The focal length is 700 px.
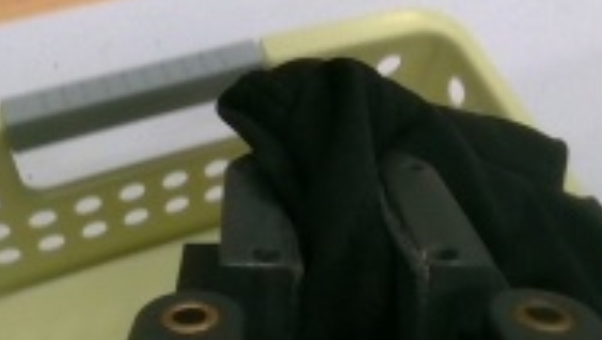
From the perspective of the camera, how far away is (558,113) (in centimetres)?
32.5

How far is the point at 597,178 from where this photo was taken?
12.12 inches

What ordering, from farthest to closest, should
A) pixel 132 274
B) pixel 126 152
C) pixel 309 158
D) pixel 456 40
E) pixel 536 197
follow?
1. pixel 126 152
2. pixel 132 274
3. pixel 456 40
4. pixel 536 197
5. pixel 309 158

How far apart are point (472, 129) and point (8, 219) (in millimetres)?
149

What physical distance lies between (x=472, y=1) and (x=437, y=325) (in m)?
0.306

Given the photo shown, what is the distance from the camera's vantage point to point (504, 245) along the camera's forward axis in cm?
11.1

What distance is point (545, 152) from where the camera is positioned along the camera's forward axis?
0.496ft

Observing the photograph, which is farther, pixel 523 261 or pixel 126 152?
pixel 126 152

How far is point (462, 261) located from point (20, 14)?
1.046ft

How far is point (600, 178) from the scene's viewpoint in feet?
1.011

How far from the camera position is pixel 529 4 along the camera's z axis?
0.362m

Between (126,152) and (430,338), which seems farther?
(126,152)

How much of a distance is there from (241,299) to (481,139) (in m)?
0.077

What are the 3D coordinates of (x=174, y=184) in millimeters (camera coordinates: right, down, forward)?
(-44, 5, 239)

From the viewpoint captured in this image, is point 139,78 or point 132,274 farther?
point 132,274

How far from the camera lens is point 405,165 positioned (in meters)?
0.105

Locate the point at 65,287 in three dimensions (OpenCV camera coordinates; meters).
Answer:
(-0.086, 0.042, 0.246)

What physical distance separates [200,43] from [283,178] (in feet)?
0.767

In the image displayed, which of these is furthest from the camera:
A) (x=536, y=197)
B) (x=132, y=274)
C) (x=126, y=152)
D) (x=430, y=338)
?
(x=126, y=152)

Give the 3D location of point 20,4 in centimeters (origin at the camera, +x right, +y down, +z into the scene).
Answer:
(-14.3, -8.4, 34.4)

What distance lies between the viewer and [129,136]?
0.950 feet

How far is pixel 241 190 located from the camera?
9.9cm
